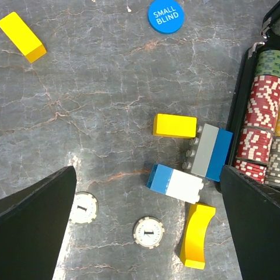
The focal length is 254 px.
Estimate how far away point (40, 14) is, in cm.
32.1
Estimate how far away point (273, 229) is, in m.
0.086
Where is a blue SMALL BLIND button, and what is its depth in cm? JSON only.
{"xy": [166, 15], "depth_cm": 34.3}
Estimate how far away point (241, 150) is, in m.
0.310
